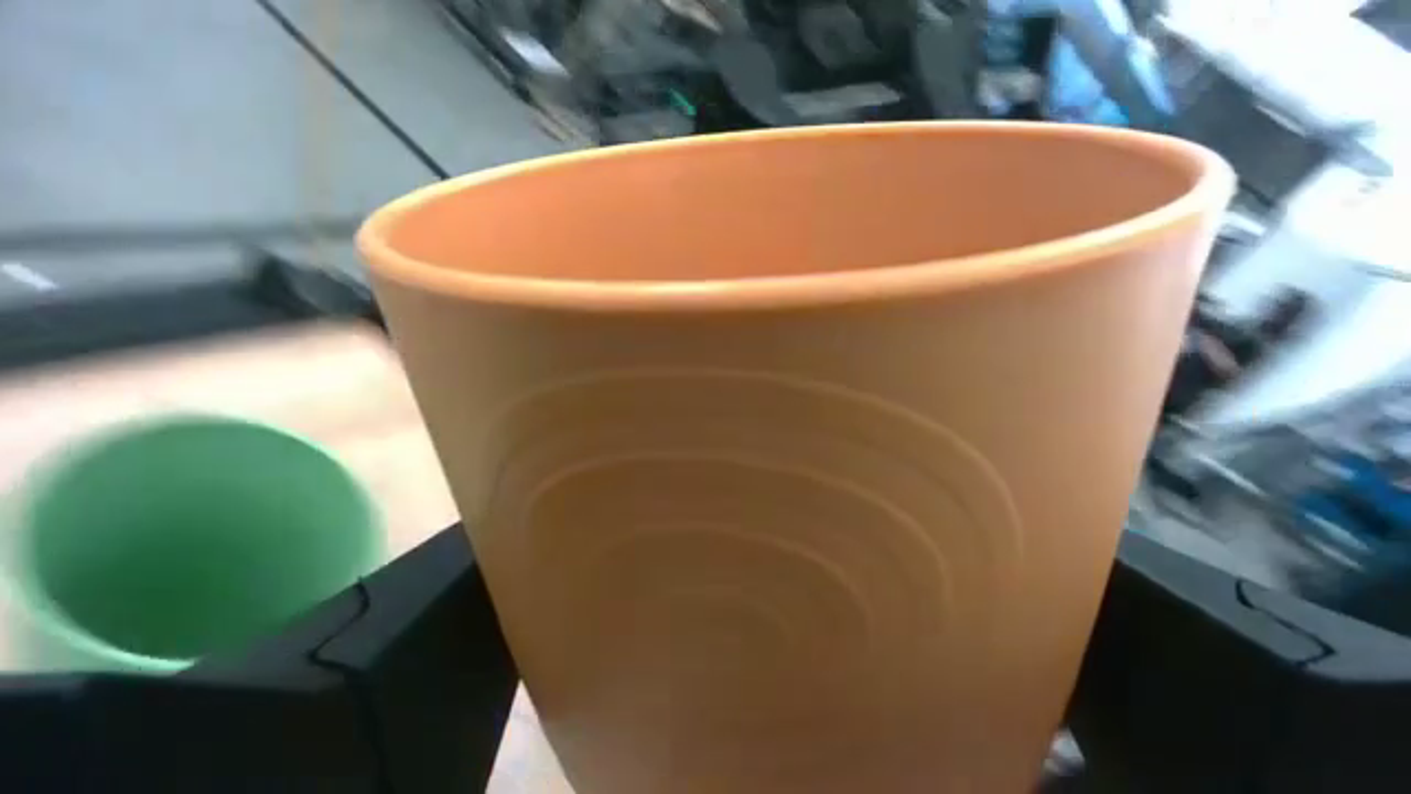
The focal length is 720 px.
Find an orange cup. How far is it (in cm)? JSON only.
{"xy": [785, 349], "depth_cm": 4.8}
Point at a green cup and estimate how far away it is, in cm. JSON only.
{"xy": [192, 528], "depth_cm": 23.1}
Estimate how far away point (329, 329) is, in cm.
66.4
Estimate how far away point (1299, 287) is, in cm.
386.1
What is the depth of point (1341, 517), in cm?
383.9
